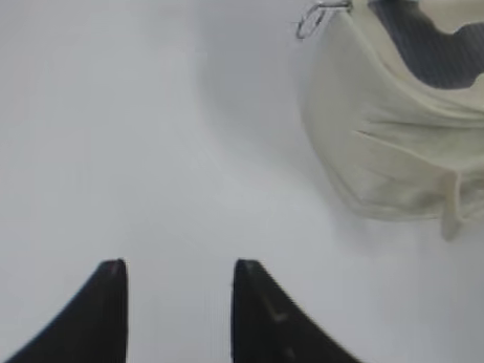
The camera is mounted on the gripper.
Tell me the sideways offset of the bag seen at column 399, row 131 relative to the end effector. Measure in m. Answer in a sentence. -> Measured sideways from the fingers, the position of the bag seen at column 399, row 131 is 0.154 metres right.
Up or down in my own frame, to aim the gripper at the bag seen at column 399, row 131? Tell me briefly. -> Shift down.
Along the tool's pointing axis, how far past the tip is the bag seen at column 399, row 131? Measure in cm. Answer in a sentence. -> The forward distance from the fingertips along the approach axis to the bag seen at column 399, row 131 is 24.0 centimetres.
